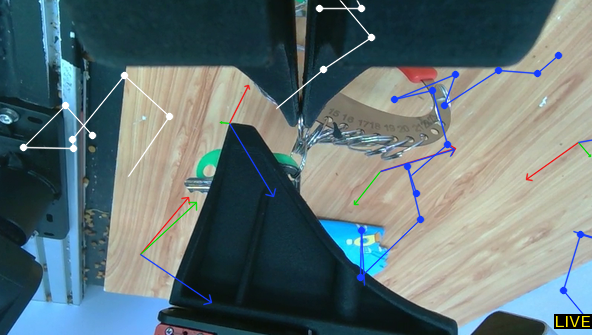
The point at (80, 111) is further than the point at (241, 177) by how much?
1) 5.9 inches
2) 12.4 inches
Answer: 1)
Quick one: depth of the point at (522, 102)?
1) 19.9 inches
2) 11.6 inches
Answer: 2)
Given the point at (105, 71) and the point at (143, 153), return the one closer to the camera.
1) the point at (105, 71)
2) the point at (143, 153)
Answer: 1)
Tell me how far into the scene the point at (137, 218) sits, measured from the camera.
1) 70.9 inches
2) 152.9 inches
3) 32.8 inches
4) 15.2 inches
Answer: 4)
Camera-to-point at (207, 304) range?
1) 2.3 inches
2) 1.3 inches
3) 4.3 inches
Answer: 3)
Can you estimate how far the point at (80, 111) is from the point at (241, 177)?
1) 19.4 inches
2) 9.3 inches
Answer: 2)
